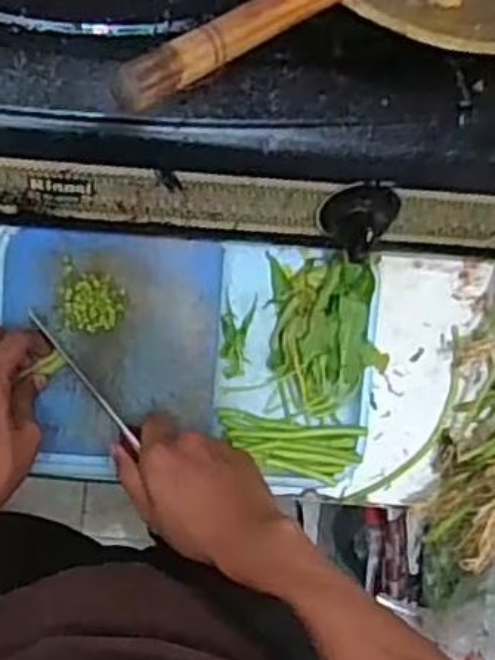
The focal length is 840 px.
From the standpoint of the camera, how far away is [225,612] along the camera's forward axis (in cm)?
48.0

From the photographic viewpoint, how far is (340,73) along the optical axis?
1.957ft

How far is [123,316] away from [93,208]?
85 mm

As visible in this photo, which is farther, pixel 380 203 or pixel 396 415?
pixel 396 415

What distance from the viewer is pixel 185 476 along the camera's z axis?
561 millimetres

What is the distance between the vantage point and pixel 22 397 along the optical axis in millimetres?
601

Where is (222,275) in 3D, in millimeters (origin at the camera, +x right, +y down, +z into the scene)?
(-22, -41, 696)

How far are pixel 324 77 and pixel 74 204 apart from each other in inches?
7.25

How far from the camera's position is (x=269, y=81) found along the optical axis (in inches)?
23.10

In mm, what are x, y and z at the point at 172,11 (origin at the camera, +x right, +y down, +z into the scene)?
(-51, -197, 578)

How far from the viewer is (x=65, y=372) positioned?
2.101 feet

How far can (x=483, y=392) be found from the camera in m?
0.720

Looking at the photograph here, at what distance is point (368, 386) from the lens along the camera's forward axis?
2.297ft

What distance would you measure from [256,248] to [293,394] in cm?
12.1

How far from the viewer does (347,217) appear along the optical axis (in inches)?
24.66

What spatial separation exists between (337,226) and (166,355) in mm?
156

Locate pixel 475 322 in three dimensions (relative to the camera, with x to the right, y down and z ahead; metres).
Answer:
(0.184, -0.001, 0.742)

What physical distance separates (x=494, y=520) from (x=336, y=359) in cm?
17.6

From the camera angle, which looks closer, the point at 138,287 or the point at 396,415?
the point at 138,287

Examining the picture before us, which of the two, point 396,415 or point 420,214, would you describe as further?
point 396,415

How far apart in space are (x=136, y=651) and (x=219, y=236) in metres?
0.364
